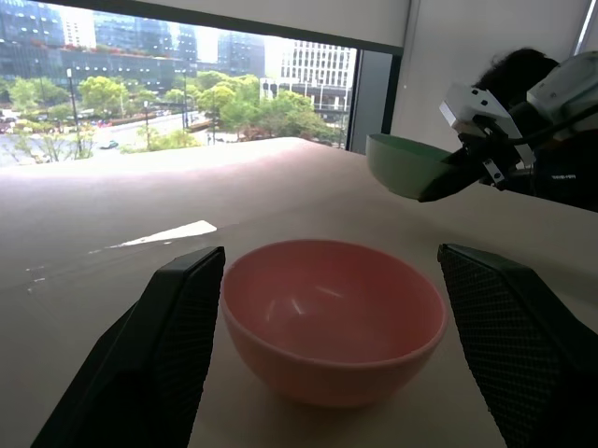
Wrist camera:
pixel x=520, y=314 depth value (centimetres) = 6.9
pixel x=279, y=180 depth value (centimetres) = 61.0
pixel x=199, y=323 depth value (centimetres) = 8.0
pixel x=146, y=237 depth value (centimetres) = 38.5
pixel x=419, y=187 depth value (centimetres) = 42.6
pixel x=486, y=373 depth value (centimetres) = 8.0
